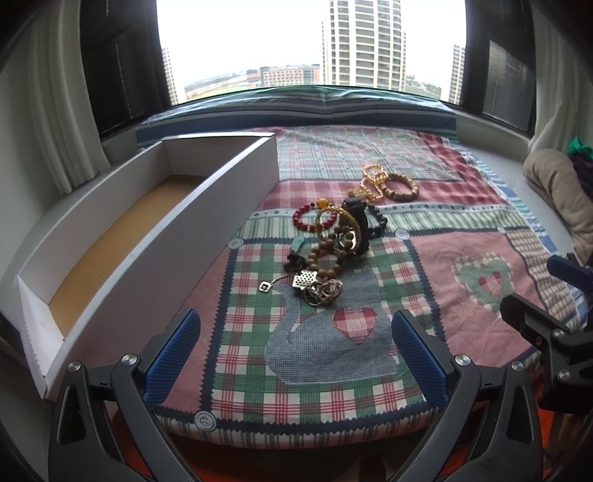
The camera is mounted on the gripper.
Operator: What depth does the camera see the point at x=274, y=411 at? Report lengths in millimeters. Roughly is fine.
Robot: 162 mm
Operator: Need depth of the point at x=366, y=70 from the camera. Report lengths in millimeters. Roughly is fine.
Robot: 630 mm
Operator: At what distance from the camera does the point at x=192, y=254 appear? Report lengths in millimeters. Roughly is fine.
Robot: 250 mm
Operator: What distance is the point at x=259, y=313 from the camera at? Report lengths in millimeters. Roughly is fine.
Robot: 241 mm
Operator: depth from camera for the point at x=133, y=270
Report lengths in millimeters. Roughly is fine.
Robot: 170 mm
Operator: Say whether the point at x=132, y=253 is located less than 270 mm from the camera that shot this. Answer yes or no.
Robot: yes
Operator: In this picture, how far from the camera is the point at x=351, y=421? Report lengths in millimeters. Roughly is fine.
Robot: 152 mm
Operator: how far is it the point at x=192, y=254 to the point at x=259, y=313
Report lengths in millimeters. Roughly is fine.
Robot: 103 mm
